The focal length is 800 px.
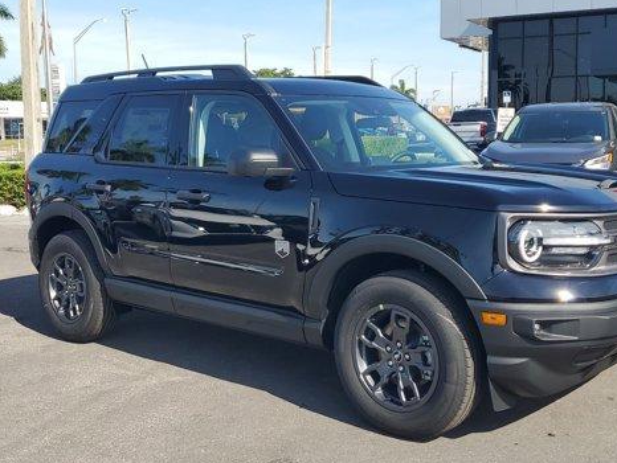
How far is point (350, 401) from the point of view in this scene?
4381mm

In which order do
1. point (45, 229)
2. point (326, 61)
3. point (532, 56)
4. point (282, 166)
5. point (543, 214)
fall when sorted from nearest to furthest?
point (543, 214) → point (282, 166) → point (45, 229) → point (326, 61) → point (532, 56)

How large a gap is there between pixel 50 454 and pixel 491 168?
2980 millimetres

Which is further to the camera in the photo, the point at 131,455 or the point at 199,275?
the point at 199,275

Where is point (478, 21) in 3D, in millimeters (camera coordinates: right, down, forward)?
(7514, -9268, 35171)

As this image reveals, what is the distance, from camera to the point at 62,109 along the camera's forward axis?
6384 millimetres

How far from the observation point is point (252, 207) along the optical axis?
15.4 feet

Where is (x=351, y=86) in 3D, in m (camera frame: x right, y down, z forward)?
(0.29, -0.98, 5.42)

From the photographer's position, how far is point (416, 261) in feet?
13.3

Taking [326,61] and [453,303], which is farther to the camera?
[326,61]

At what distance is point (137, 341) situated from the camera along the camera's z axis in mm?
6173

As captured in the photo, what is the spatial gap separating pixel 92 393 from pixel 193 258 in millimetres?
1037

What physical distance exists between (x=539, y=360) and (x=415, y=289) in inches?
27.2

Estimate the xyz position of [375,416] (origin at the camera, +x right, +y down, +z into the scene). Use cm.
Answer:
(35, 96, 417)

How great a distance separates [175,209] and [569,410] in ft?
8.75

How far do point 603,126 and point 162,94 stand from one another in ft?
26.7

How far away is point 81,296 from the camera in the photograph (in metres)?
6.06

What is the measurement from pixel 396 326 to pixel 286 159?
1.18 metres

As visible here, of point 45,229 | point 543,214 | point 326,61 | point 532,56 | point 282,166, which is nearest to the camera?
point 543,214

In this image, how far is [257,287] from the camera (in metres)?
4.70

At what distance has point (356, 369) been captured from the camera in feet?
14.0

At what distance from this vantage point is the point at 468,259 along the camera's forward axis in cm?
379

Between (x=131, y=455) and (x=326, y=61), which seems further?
(x=326, y=61)
